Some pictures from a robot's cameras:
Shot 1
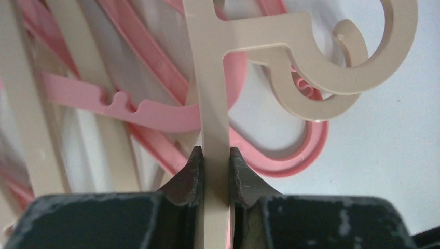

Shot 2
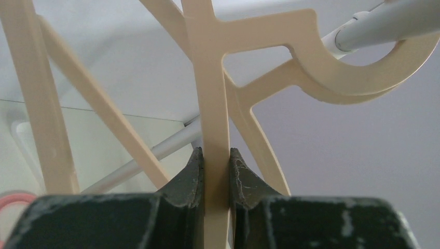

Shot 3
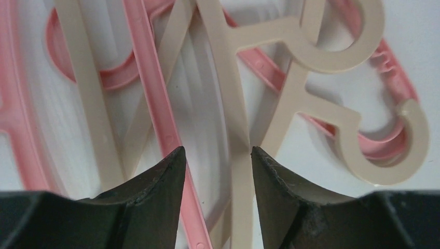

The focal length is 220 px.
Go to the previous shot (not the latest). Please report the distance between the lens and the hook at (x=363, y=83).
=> ~12.2cm.
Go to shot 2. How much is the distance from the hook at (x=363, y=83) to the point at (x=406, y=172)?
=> ~69.1cm.
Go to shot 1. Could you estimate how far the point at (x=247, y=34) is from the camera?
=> ~11.3cm.
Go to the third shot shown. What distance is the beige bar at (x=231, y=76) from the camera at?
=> ~16.9cm.
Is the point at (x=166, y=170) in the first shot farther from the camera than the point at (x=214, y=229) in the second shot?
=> Yes.
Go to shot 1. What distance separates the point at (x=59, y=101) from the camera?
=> ~12.1cm.
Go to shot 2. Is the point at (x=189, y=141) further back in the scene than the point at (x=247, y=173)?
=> Yes.
